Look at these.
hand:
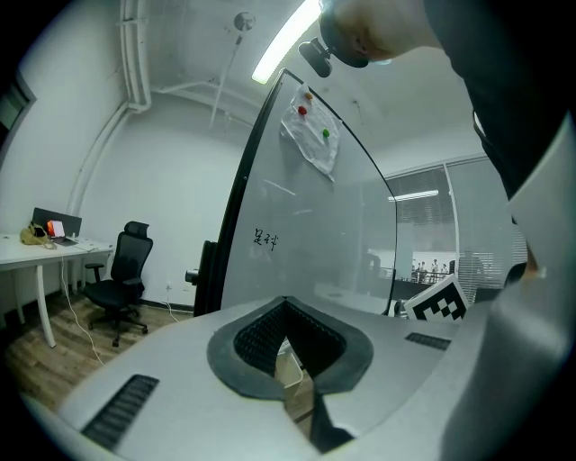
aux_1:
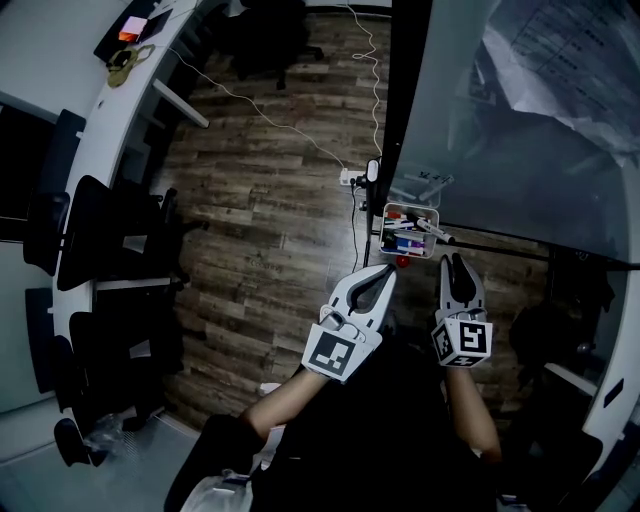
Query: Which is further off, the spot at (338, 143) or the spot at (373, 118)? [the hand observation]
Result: the spot at (373, 118)
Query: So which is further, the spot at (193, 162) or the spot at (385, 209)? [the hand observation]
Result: the spot at (193, 162)
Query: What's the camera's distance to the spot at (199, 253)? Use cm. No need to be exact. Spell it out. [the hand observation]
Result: one hundred seventy-six centimetres
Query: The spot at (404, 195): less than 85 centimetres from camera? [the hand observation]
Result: no
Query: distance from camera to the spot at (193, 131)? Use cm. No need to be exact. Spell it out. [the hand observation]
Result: one hundred sixty-six centimetres
